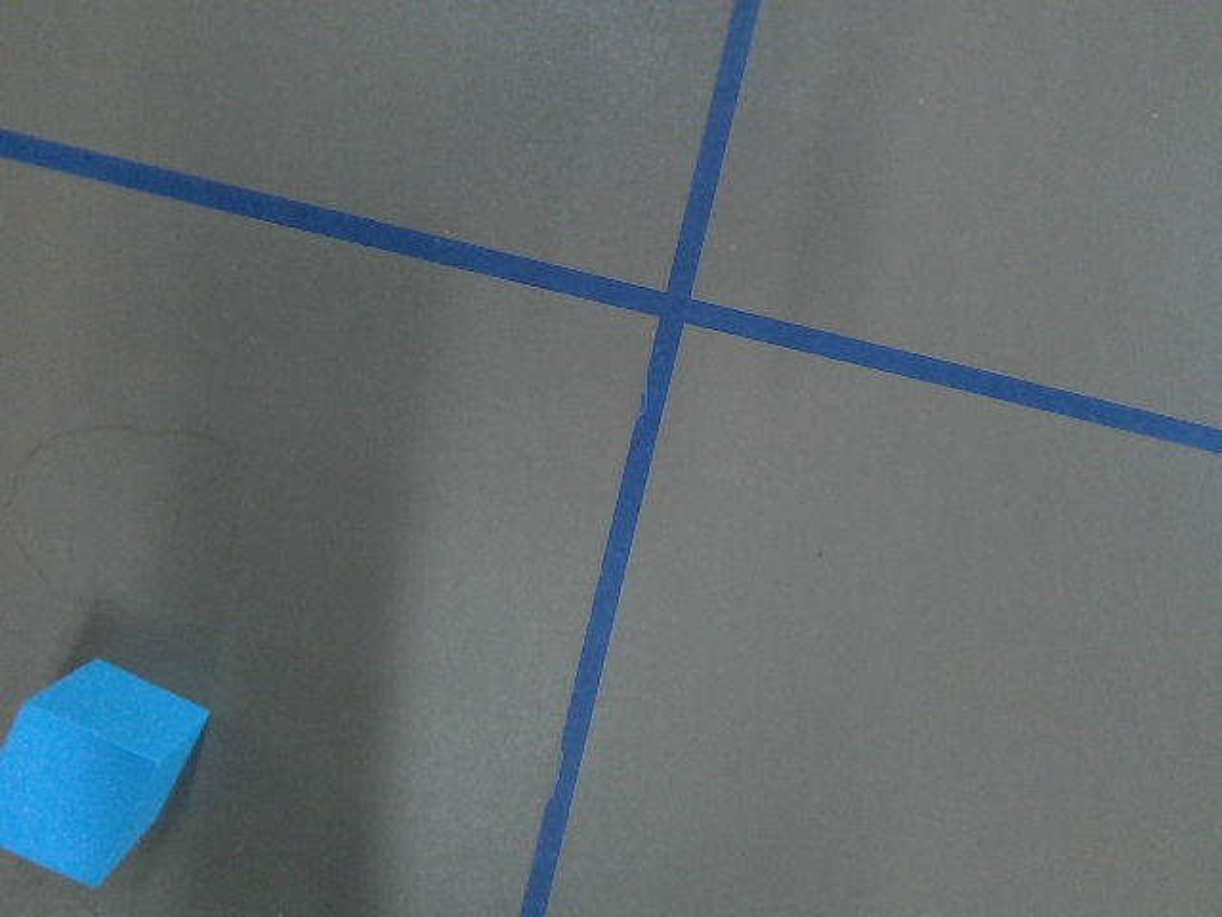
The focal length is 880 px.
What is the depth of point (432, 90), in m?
0.341
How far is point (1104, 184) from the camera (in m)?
0.371
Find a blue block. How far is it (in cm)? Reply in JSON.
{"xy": [96, 753], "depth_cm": 28.9}
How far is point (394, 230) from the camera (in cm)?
34.2
